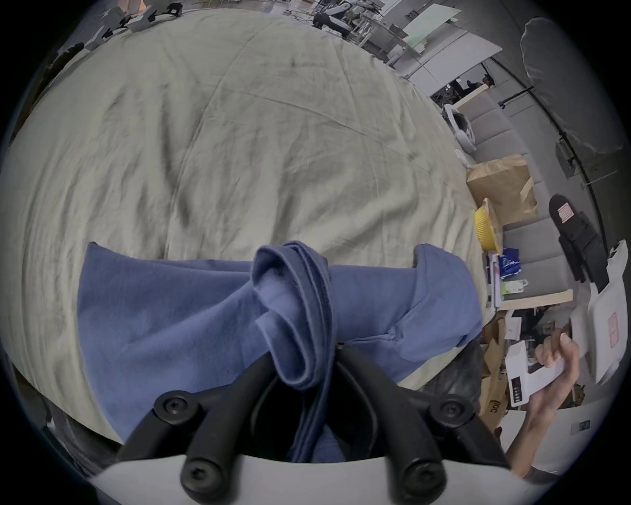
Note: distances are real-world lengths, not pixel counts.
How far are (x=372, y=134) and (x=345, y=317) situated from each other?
10.37 inches

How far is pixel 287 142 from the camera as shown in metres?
0.17

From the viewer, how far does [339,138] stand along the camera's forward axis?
0.674ft

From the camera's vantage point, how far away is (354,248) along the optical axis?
0.582ft

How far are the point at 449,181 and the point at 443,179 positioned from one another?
47mm

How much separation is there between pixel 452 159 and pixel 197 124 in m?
0.68

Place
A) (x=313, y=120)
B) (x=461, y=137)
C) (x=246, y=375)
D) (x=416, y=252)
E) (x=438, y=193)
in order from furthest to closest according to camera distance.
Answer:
(x=461, y=137), (x=438, y=193), (x=416, y=252), (x=313, y=120), (x=246, y=375)

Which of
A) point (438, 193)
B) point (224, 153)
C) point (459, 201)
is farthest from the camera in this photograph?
point (459, 201)

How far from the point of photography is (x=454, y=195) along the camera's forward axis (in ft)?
1.20

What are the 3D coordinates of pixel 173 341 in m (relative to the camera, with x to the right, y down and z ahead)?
(-0.093, 0.057, 0.090)

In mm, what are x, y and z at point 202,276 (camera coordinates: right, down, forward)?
(-75, 16, 109)

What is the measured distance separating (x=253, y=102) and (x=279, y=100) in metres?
0.04

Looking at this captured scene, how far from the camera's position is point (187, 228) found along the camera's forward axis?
113 mm

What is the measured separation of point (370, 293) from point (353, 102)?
311 mm

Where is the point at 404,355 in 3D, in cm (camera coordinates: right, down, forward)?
(9.7, 11.1, 16.9)

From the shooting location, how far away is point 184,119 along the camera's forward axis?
0.395 feet

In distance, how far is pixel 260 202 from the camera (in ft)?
0.47

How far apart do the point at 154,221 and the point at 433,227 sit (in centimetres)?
35.4

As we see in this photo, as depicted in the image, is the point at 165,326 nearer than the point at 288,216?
Yes

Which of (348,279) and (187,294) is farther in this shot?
(348,279)

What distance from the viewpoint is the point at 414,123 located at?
0.36 m

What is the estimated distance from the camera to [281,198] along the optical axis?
15.2 cm
